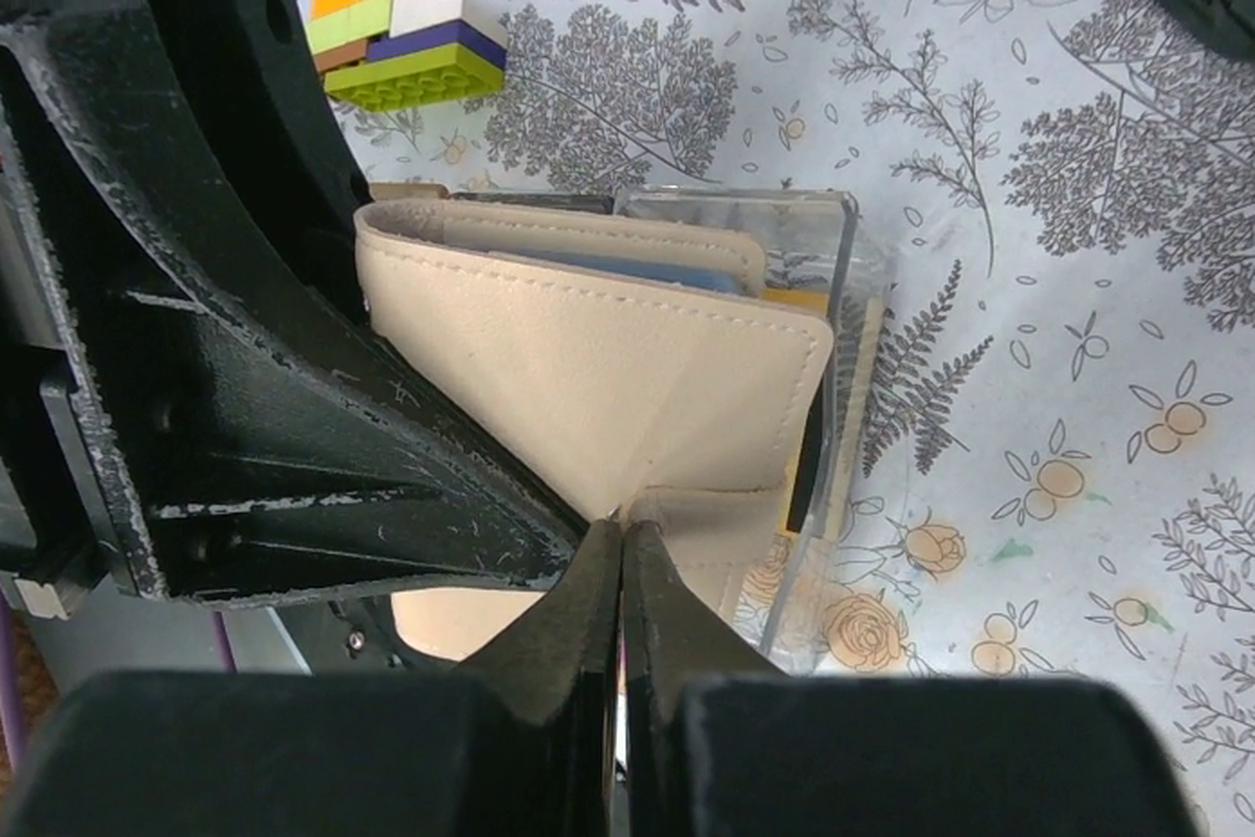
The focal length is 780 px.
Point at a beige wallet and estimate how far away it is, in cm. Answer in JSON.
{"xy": [637, 379], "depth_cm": 13.2}
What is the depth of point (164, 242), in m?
0.10
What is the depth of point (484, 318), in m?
0.13
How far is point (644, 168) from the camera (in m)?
0.33
